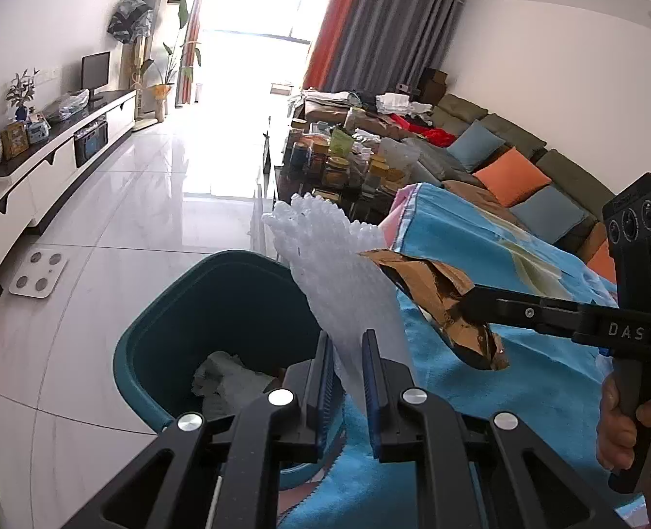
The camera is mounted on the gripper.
**Question:** Compute the depth of the spot at pixel 366,337 in camera coordinates. [inches]
**Answer:** 4.4 inches

**Question:** Compute the depth of the spot at pixel 357,239 in camera coordinates. [inches]
**Answer:** 6.0 inches

**Question:** Compute the depth of the spot at pixel 301,341 in camera coordinates. [inches]
**Answer:** 12.8 inches

**Question:** Compute the depth of the spot at pixel 241,147 in camera coordinates. [inches]
**Answer:** 88.4 inches

**Question:** Compute the depth of the spot at pixel 341,85 in camera coordinates. [inches]
**Answer:** 120.2 inches

**Question:** Compute the depth of the spot at pixel 157,424 in camera coordinates. [inches]
**Answer:** 5.9 inches

